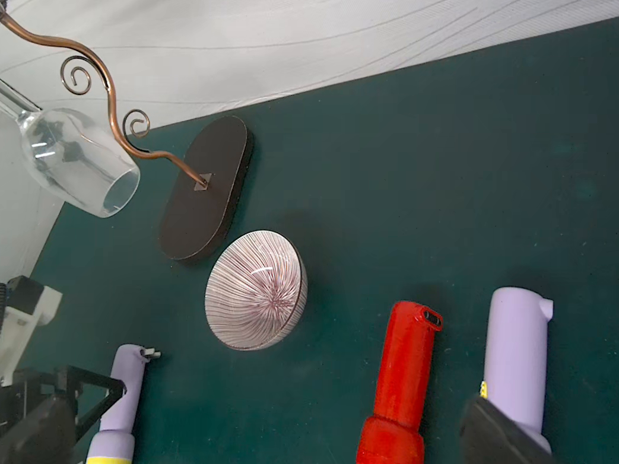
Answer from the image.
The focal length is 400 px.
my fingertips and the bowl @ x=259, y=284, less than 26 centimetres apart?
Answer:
nope
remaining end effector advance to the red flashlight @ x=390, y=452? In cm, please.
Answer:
11.8 centimetres in the pointing direction.
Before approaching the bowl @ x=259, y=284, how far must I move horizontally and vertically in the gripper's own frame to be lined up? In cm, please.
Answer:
The gripper should go 0.1 centimetres left and 18.9 centimetres down.
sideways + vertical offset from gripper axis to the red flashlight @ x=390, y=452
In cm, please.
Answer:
That's 9.2 centimetres right and 19.2 centimetres down.
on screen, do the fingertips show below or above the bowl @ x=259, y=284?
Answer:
In the picture, the fingertips are below the bowl @ x=259, y=284.
